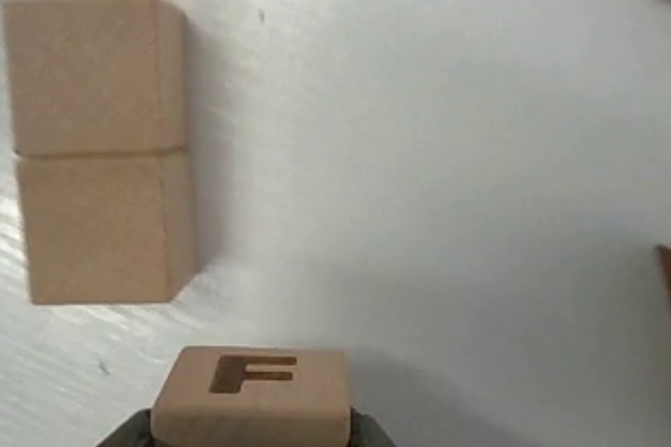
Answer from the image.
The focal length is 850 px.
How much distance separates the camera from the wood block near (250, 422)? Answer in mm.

roughly 125 millimeters

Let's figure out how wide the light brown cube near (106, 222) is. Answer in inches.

roughly 1.4 inches

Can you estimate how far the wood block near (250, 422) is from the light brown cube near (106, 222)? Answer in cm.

roughly 6.4 centimeters

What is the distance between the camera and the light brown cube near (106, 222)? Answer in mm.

roughly 169 millimeters

